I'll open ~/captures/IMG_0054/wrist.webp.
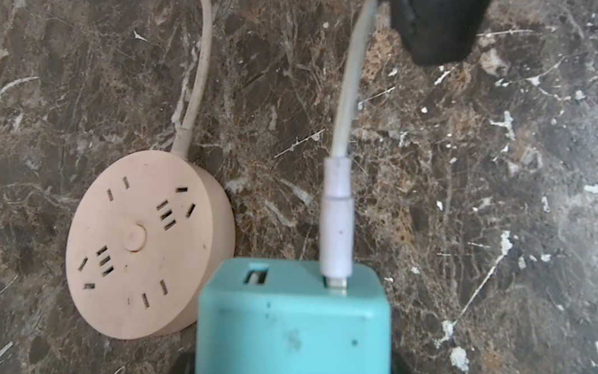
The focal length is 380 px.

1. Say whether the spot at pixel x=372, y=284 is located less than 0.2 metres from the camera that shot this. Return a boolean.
true
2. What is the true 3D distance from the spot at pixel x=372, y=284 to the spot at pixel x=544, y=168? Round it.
0.16 metres
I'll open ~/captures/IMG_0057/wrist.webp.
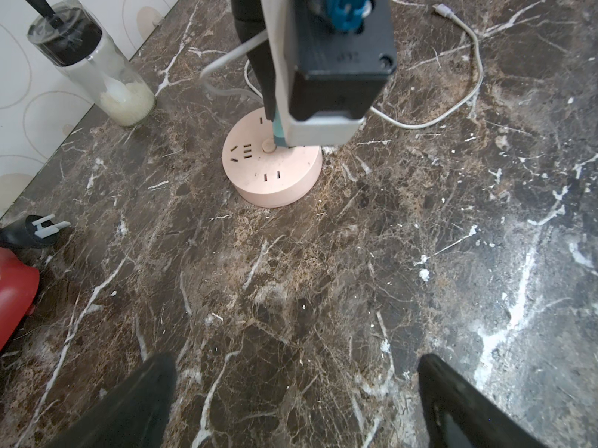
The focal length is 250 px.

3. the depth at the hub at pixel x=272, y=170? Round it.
0.24 metres
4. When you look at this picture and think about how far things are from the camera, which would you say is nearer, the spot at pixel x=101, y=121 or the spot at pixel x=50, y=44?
the spot at pixel x=50, y=44
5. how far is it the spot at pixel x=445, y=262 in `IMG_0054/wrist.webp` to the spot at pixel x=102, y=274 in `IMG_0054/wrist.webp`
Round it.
0.19 metres
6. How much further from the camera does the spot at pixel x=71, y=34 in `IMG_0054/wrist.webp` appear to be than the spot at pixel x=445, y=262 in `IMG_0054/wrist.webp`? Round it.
0.12 metres
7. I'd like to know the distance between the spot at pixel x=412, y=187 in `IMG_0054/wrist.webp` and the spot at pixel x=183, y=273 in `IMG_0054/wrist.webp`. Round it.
0.13 metres
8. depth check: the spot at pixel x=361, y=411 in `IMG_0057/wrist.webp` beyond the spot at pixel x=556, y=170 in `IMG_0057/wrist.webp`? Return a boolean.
false
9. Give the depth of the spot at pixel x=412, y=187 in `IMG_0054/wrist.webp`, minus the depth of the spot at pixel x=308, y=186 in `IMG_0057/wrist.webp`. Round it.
-0.04 metres
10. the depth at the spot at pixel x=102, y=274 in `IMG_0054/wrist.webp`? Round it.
0.22 metres
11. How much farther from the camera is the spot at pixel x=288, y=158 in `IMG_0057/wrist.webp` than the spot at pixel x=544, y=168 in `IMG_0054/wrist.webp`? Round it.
0.05 metres
